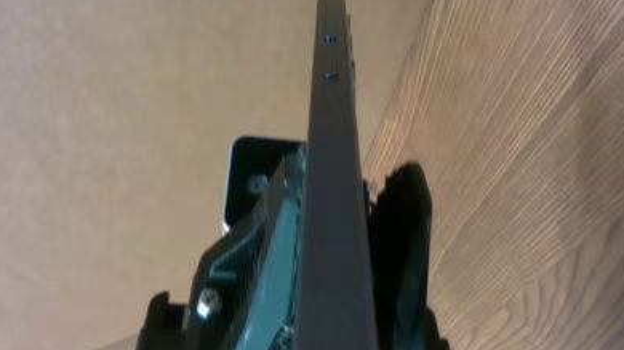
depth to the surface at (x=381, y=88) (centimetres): 57.7
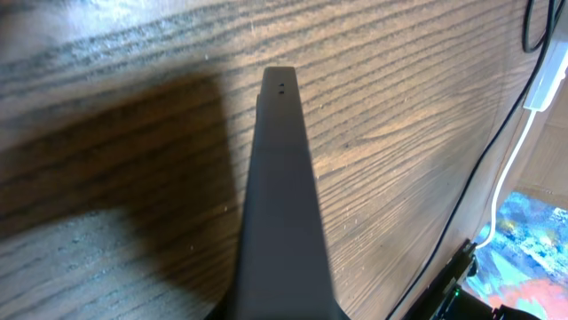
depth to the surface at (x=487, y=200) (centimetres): 57.7
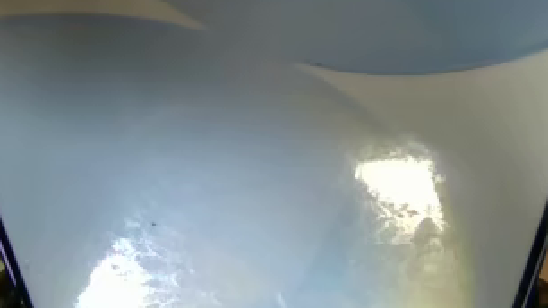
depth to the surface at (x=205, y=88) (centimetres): 7.0
